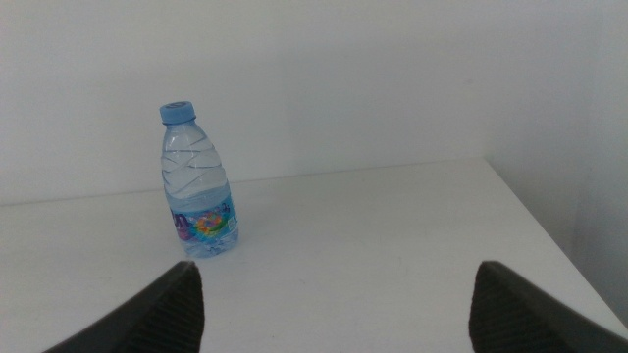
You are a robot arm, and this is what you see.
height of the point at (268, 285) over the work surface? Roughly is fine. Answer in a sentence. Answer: Relative to the work surface, the height of the point at (268, 285) is 0 cm.
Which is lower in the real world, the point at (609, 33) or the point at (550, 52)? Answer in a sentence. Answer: Of the point at (609, 33) and the point at (550, 52), the point at (550, 52) is lower.
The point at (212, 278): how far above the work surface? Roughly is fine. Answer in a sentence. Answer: Measured up from the work surface, the point at (212, 278) is at 0 cm.
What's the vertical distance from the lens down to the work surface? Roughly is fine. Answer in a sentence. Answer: The camera is 27 cm above the work surface.
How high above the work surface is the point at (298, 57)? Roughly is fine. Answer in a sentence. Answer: Measured up from the work surface, the point at (298, 57) is at 17 cm.
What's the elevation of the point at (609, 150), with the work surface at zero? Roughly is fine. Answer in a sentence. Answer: The point at (609, 150) is 3 cm above the work surface.
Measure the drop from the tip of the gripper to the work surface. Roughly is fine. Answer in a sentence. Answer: The fingertips are 19 cm off the work surface.
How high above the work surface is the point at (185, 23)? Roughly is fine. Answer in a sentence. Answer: Relative to the work surface, the height of the point at (185, 23) is 22 cm.
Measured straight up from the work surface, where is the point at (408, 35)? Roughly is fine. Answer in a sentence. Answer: Relative to the work surface, the height of the point at (408, 35) is 18 cm.
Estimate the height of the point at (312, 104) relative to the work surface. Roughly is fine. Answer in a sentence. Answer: Measured up from the work surface, the point at (312, 104) is at 10 cm.
